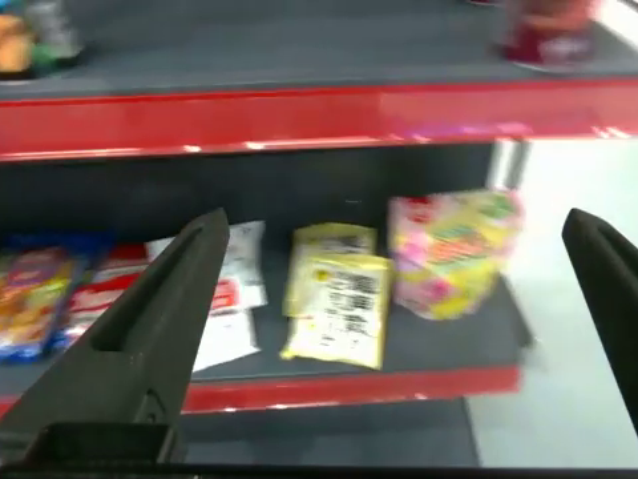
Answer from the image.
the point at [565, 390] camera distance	106.4 cm
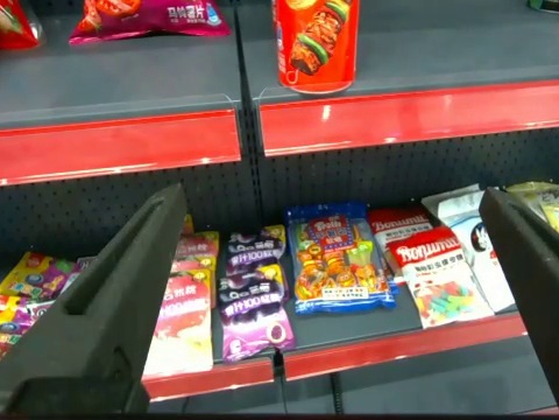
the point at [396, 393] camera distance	89.7 cm
